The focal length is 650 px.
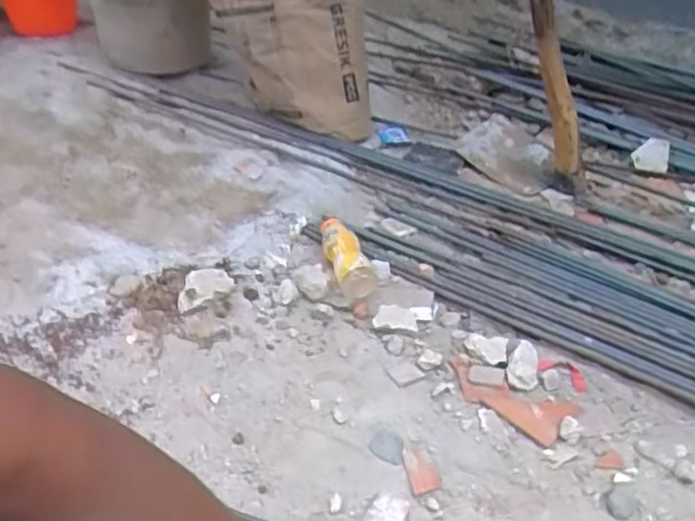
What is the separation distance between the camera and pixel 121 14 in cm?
148.1

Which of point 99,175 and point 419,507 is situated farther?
point 99,175

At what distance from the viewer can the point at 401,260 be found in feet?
3.563

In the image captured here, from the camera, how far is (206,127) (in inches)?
54.96

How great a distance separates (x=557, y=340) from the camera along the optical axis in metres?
0.964

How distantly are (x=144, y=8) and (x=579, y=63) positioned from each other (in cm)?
95.0

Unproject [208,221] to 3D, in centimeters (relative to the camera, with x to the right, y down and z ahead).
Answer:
(-24.3, -6.9, 113.9)

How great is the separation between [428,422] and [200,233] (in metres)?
0.519

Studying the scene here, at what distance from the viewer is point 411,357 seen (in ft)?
3.040

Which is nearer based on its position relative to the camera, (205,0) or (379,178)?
(379,178)

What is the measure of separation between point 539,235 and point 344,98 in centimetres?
46.2

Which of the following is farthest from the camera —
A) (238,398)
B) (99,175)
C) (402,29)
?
(402,29)

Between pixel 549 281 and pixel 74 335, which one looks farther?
pixel 549 281

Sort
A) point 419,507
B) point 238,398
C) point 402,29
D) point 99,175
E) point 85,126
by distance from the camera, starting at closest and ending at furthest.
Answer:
point 419,507, point 238,398, point 99,175, point 85,126, point 402,29

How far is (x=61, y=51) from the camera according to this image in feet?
5.031

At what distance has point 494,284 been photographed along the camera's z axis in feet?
3.398

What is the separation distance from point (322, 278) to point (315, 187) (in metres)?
0.265

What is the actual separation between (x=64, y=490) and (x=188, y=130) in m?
1.151

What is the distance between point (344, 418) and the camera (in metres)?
0.813

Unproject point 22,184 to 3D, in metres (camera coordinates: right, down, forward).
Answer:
(-0.591, -0.139, 1.186)

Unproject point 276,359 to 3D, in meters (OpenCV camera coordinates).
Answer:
(-0.096, 0.134, 0.884)

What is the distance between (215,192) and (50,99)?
50.2 centimetres

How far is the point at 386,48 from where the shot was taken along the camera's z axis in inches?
64.97
